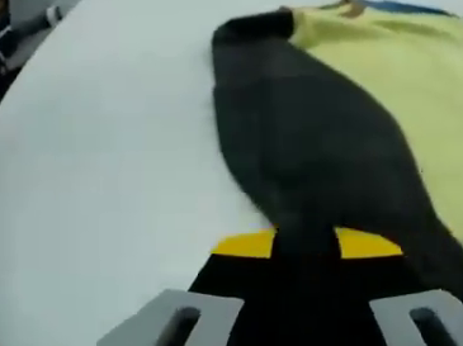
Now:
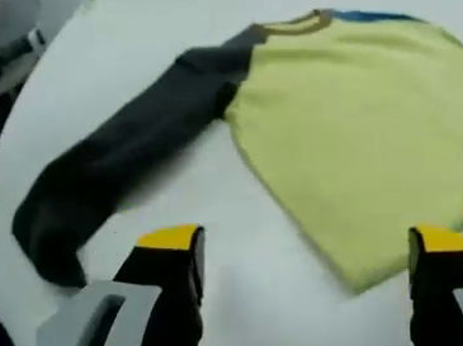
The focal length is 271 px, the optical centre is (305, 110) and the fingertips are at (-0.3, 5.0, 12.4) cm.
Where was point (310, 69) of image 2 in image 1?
[341, 51]
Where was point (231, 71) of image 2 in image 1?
[260, 49]
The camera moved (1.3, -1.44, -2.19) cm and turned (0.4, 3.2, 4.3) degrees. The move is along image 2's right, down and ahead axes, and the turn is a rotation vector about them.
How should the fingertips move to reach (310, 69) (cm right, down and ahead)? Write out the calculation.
Match in image 1: (341, 51)
Lens distortion: small
Corrected for the turn = (341, 51) rotated by (-0.4, -3.2, -4.3) degrees = (321, 51)
Shift in y = 51 - 69 = -18 px
Pixels from centre = 51 - 110 = -59 px
Depth = (focal length * move down - pixels from centre * move ahead) / shift = (271 * (-1.44) - (-59) * (-2.19)) / (-18) = (-390.24 - 129.21) / (-18) = -519.45 / (-18) = 28.9 cm
Right of the camera = (x - centre x) * depth / focal length = (310 - 305) * 28.9 / 271 = 0.5 cm
Down from the camera = (y - centre y) * depth / focal length = (69 - 110) * 28.9 / 271 = -4.4 cm
From the fingertips = (right, down, depth) - fingertips = (0.5, -4.4, 28.9) - (-0.3, 5.0, 12.4) = (0.8, -9.4, 16.5) cm
Between the fingers? no
